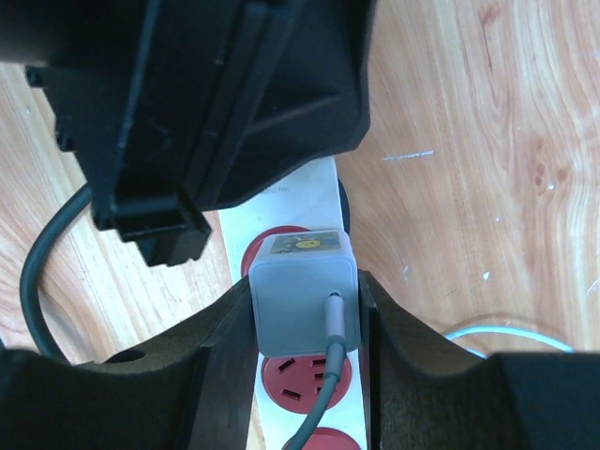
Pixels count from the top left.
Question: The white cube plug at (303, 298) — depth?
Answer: 4.7 in

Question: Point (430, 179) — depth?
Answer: 7.1 in

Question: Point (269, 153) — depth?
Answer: 4.5 in

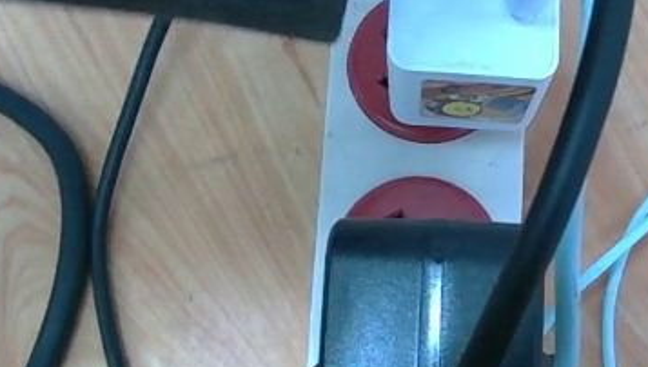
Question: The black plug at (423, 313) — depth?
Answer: 4.0 in

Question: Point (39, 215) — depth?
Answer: 8.5 in

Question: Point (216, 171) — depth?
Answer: 8.4 in

